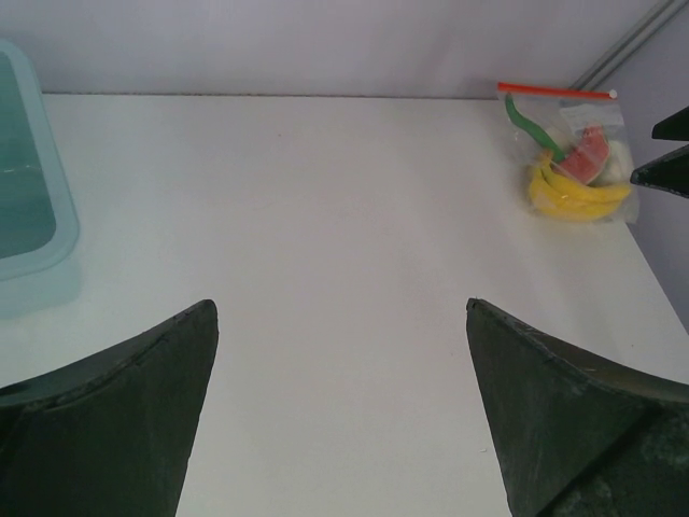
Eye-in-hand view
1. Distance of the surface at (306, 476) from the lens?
Roughly 16.2 inches.
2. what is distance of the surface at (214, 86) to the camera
About 22.3 inches from the camera.
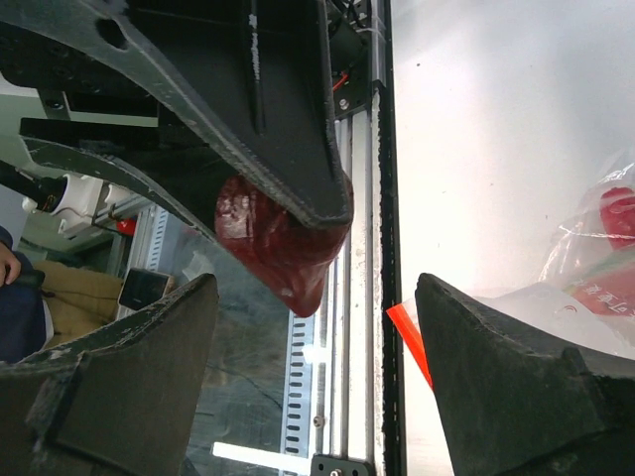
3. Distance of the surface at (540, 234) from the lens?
Roughly 13.3 inches.
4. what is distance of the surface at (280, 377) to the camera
About 18.2 inches from the camera.
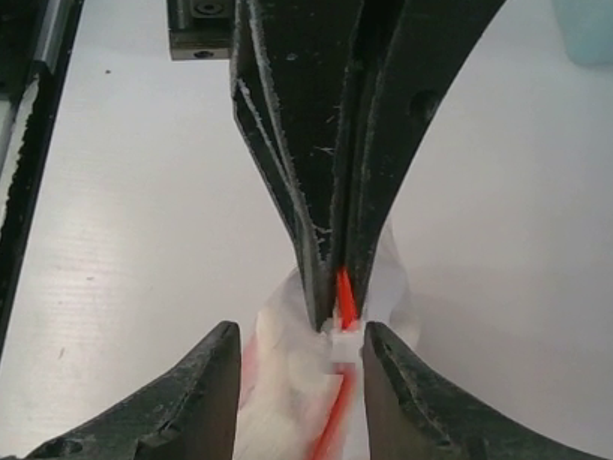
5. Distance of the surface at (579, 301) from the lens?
Roughly 17.5 inches.
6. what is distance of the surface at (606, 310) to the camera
About 17.4 inches from the camera.
